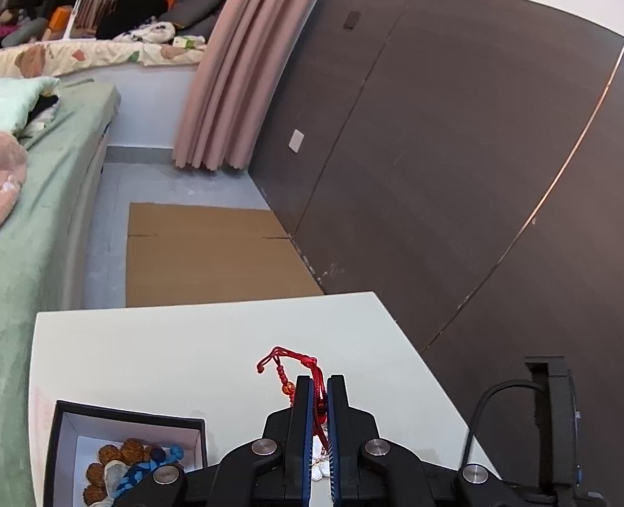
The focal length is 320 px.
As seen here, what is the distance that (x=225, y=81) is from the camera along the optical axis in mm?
1300

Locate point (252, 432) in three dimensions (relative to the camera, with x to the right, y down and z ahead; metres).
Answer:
(-0.052, 0.149, 0.234)

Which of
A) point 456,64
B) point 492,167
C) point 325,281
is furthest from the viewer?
point 325,281

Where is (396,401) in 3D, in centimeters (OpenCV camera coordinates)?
(9.4, 16.1, 31.4)

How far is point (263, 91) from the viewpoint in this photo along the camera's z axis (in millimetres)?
1439

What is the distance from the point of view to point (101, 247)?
92.0 cm

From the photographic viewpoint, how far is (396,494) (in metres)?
0.053

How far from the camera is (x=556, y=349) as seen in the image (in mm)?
484

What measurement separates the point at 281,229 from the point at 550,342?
1.145 m

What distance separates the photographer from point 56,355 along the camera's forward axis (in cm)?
20.6

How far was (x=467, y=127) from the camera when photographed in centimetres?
69.4

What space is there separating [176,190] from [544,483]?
1.555 meters

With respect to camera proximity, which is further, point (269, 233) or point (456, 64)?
point (269, 233)

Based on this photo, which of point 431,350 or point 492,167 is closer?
point 492,167

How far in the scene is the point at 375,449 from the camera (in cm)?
7.1

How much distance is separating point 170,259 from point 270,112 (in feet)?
3.322

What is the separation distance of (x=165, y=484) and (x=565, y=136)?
0.780 m

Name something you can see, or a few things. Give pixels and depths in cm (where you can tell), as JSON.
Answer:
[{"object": "black jewelry box", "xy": [68, 454], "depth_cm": 13.5}, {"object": "white table", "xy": [192, 346], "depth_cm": 28.1}, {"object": "red cord bracelet", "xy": [287, 364]}, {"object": "dark panelled wall", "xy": [496, 176], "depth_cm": 63.4}]
